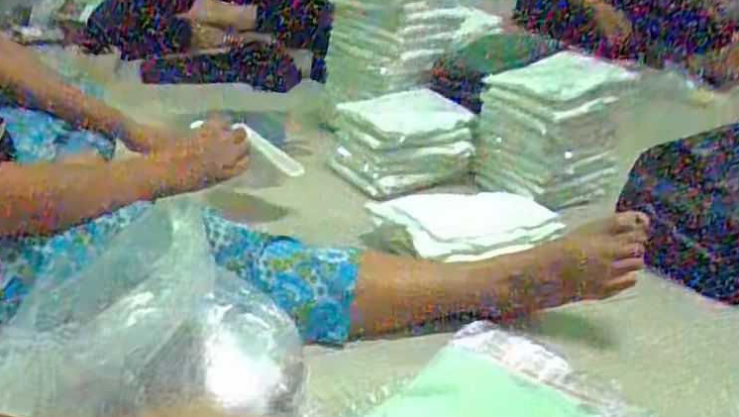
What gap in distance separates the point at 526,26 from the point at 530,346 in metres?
0.600

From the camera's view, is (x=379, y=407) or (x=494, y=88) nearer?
(x=379, y=407)

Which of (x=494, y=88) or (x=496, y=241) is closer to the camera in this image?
(x=496, y=241)

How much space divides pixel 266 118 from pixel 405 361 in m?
0.638

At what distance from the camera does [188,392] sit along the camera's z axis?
1.946 ft

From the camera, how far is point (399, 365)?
2.401 ft

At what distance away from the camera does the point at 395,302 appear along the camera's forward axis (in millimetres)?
758

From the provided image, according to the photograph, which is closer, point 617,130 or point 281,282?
point 281,282

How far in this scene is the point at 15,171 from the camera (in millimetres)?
662

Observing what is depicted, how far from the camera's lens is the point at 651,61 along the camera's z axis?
111.4 cm

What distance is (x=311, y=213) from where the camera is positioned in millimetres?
997

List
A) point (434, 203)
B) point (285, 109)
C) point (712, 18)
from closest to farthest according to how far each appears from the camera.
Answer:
point (434, 203) < point (712, 18) < point (285, 109)

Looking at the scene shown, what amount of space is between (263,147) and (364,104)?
243 millimetres

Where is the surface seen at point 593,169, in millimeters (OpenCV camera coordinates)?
(343, -59, 1026)

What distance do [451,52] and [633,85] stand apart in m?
0.290

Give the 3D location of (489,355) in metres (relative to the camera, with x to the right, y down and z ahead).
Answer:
(0.130, 0.158, 0.725)

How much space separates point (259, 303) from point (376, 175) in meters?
0.407

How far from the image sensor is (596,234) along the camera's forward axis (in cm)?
75.0

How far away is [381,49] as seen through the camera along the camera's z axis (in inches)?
41.93

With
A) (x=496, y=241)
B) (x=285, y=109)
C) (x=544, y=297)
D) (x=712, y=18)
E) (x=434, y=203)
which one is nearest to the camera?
(x=544, y=297)

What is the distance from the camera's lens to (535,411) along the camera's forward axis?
0.686 m

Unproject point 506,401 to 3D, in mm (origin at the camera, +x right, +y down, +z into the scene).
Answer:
(141, 199, 692)

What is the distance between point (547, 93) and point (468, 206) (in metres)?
0.196
